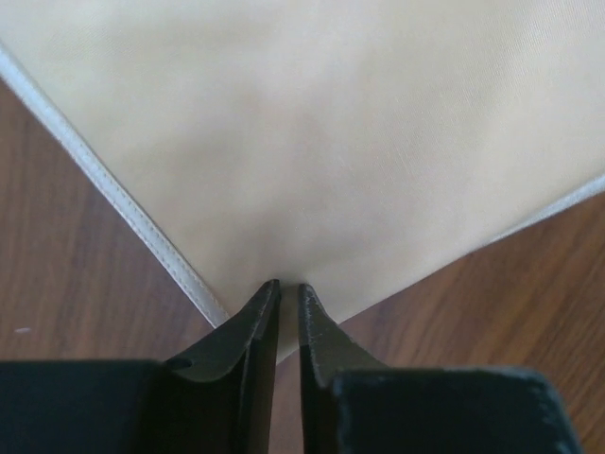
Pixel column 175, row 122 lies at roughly 12.7 centimetres from the camera.
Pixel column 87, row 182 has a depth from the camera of 13.5 centimetres.
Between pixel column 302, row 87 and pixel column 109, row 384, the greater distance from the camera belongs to pixel column 302, row 87.
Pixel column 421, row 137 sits 13.1 centimetres from the camera.
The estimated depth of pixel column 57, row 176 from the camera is 13.4 centimetres.
